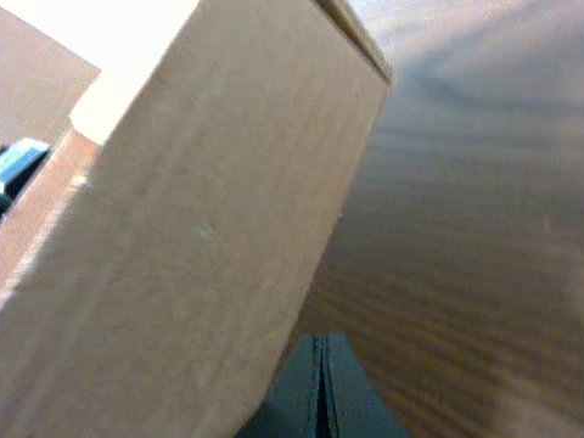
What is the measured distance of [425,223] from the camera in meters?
0.178

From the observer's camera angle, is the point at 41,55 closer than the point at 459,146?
No

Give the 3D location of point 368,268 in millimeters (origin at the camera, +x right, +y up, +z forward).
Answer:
(37, -24, 191)

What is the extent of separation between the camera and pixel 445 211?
0.565ft

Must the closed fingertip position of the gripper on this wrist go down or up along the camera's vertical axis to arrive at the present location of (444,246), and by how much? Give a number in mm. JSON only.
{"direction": "up", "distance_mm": 23}

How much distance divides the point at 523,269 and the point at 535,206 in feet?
0.084

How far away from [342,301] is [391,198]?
2.26 inches

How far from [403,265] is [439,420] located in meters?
0.065

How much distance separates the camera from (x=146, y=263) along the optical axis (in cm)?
6.9

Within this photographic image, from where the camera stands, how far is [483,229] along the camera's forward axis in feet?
0.509

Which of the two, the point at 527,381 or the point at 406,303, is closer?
the point at 527,381

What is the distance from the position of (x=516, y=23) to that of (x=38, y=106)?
2.471 ft

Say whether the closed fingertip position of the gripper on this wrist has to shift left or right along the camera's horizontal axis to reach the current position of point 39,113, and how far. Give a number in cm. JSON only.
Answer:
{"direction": "left", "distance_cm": 43.6}

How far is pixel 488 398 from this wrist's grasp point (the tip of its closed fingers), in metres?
0.073

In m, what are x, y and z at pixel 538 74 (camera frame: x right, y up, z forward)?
(0.109, 0.064, 0.165)

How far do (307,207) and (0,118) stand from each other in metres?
0.769

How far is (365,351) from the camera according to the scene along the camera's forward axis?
173 mm

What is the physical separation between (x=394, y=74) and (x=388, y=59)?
1.8cm

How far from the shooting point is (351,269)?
0.200 metres

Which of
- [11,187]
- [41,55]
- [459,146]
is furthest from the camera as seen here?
[41,55]

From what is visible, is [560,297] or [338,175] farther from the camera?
[560,297]

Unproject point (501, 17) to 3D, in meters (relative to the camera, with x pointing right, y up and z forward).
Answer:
(0.109, 0.105, 0.195)

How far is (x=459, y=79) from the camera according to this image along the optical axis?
19.9 centimetres

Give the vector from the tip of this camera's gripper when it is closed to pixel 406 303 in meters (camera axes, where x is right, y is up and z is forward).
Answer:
(0.042, -0.002, 0.073)

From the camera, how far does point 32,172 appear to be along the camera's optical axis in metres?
0.255

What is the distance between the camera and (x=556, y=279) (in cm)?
12.8

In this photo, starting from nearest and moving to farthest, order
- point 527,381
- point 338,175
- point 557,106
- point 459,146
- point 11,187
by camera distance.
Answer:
point 338,175
point 527,381
point 557,106
point 459,146
point 11,187
